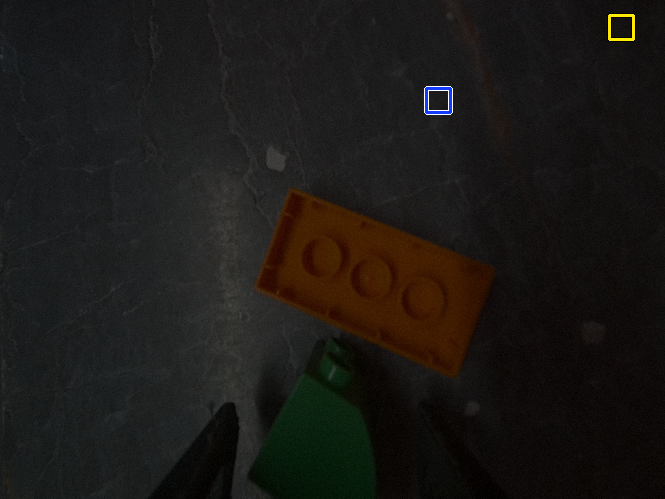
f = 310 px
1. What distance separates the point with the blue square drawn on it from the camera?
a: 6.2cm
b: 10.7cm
b: 10.7cm
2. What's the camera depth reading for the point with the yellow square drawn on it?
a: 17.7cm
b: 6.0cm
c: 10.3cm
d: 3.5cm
c: 10.3cm
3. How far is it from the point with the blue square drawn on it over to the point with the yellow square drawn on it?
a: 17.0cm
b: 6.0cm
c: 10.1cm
b: 6.0cm
